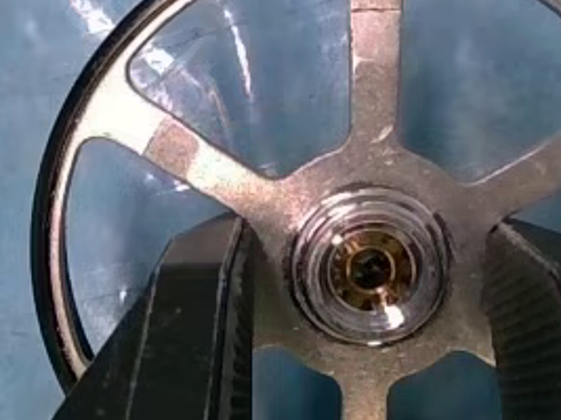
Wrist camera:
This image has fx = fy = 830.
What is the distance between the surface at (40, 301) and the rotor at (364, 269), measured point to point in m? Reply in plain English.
Taking depth into account, the surface at (40, 301) and the rotor at (364, 269) are 0.04 meters apart.

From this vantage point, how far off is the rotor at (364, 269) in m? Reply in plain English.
Judging by eye, the rotor at (364, 269) is 0.10 meters from the camera.

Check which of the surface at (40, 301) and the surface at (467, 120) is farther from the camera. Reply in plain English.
Comparing the surface at (467, 120) and the surface at (40, 301), the more distant object is the surface at (467, 120).

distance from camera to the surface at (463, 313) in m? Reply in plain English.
The camera is separated from the surface at (463, 313) by 0.10 meters.

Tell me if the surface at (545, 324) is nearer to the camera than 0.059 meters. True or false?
False.

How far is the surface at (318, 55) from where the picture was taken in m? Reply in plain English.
The image puts the surface at (318, 55) at a depth of 0.13 meters.

